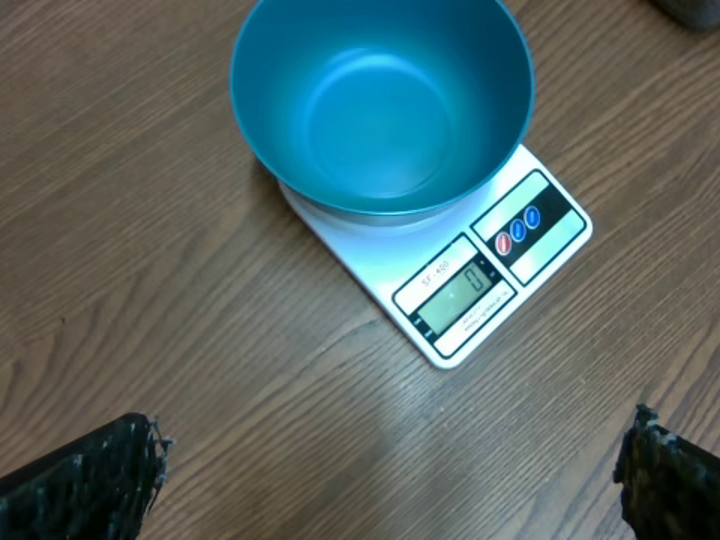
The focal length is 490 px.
point (12, 248) depth estimate:
35.3 centimeters
point (546, 192) depth estimate:
33.3 centimeters
point (273, 416) depth estimate:
31.9 centimeters
point (108, 360) depth estimate:
33.1 centimeters
point (425, 113) depth estimate:
32.9 centimeters
point (464, 308) depth estimate:
31.6 centimeters
direct distance point (464, 308)–point (425, 113):
13.4 centimeters
